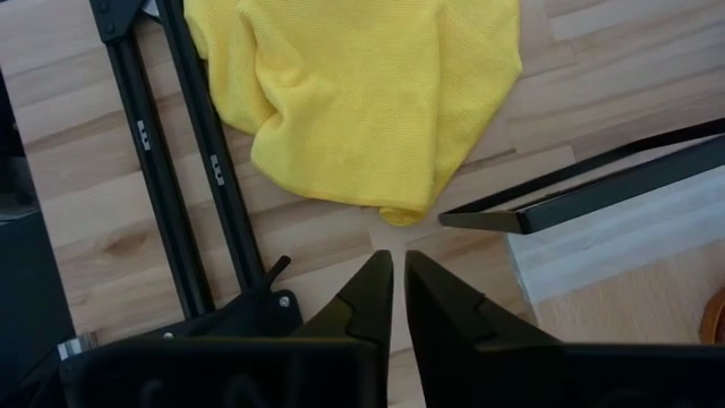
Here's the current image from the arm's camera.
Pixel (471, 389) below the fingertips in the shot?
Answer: Yes
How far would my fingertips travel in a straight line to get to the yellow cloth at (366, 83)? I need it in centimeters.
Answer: Roughly 26.5 cm
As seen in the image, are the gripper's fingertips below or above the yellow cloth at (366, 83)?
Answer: Below
